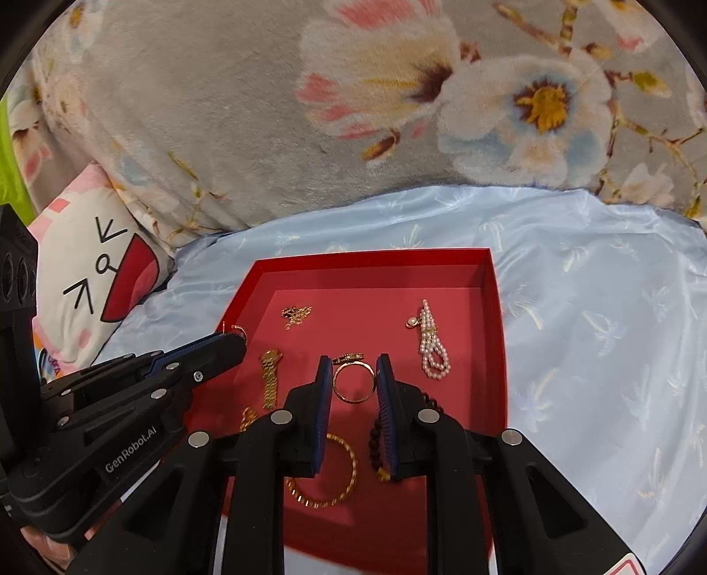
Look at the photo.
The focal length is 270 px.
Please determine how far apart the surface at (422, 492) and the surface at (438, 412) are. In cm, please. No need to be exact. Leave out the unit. 12
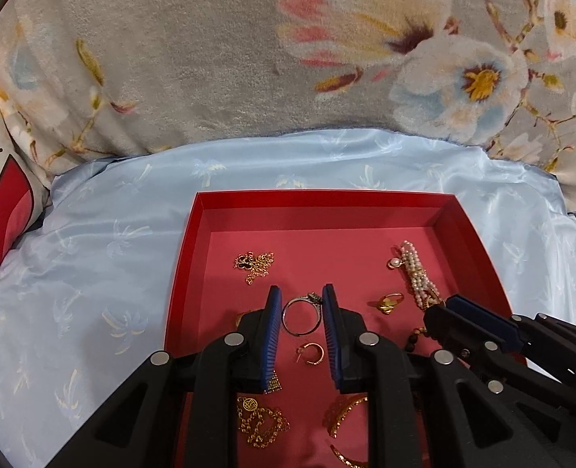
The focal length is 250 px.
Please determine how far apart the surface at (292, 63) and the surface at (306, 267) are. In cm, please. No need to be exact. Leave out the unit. 21
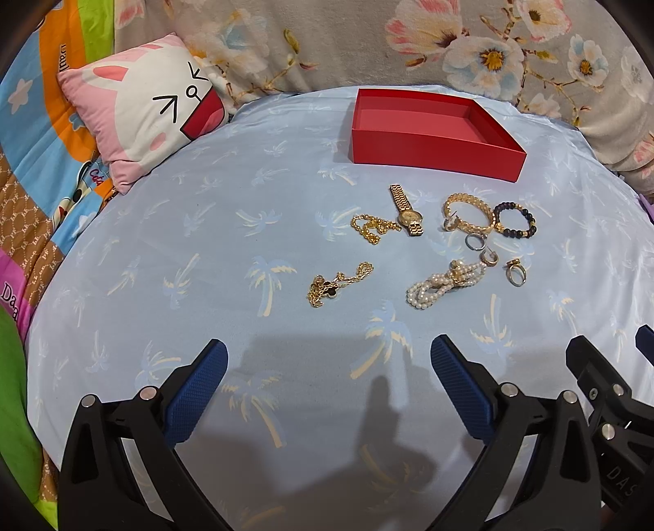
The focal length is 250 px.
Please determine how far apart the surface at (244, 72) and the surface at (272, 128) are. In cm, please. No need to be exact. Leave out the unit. 26
